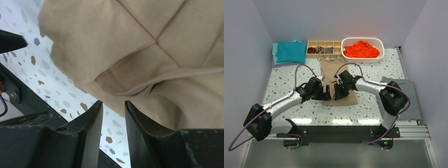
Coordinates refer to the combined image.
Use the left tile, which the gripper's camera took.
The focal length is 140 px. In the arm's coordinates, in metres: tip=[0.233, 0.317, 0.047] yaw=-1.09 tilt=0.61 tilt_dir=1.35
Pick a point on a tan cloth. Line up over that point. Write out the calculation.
Tan cloth: at (140, 52)
Where the gripper would land: (126, 88)
Offset right in the image ~ 0.020 m
Offset up in the image ~ 0.053 m
Image right, in the arm's axes = (cos(yaw), sin(yaw)) = (cos(-1.09), sin(-1.09)) = (0.462, -0.887)
Image up, in the arm's axes = (-sin(yaw), cos(yaw)) = (0.887, 0.462)
Move = offset right * image right + offset up * image up = 0.020 * (0.462, -0.887) + 0.053 * (0.887, 0.462) = (0.056, 0.007) m
Target = tip + move = (0.233, 0.317) + (0.056, 0.007) = (0.289, 0.324) m
Length of the move = sqrt(0.056**2 + 0.007**2) = 0.056 m
Lined up before moving (within 0.02 m)? 0.056 >= 0.02, so no
